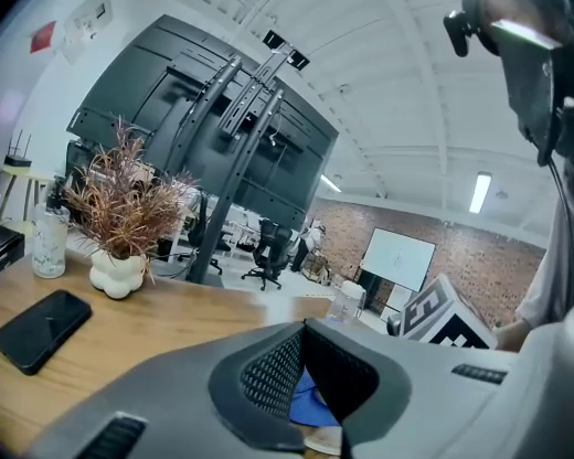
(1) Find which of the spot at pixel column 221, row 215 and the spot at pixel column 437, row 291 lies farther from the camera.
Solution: the spot at pixel column 221, row 215
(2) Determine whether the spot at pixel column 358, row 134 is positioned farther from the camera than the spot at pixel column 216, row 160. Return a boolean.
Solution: true
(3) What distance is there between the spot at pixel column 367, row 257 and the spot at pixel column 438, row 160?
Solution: 2.06 m
